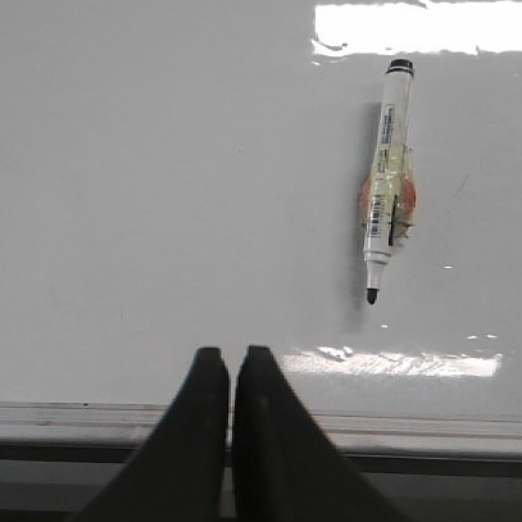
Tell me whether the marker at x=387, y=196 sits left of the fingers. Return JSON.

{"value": false}

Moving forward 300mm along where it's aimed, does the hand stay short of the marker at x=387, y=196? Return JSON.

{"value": false}

